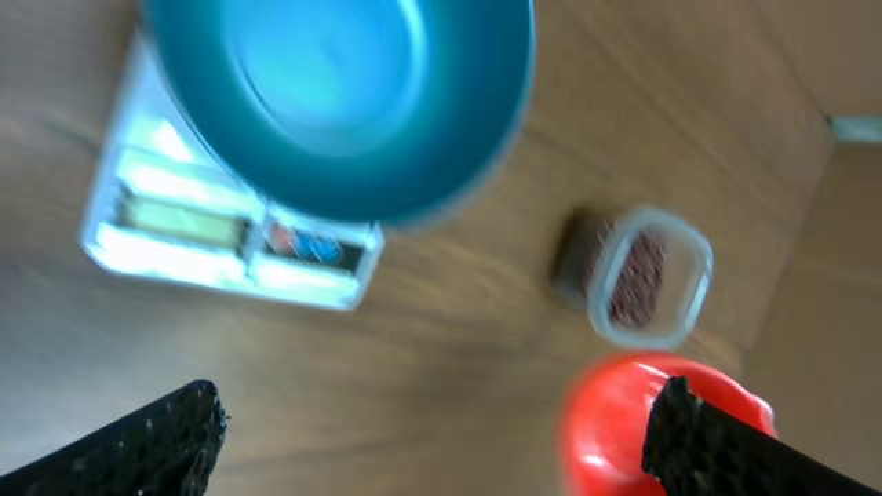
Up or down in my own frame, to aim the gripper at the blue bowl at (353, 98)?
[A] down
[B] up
[B]
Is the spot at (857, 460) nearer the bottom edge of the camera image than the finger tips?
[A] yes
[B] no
[A]
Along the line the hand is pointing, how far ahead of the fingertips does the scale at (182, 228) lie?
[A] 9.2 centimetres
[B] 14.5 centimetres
[B]
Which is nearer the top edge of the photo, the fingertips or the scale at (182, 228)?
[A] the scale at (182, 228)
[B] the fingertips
[A]
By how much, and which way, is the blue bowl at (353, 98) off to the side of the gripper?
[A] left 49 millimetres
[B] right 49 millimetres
[A]
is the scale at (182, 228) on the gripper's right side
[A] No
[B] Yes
[A]
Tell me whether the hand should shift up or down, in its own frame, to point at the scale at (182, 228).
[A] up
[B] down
[B]
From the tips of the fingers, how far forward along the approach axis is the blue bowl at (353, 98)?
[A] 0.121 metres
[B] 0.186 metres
[B]
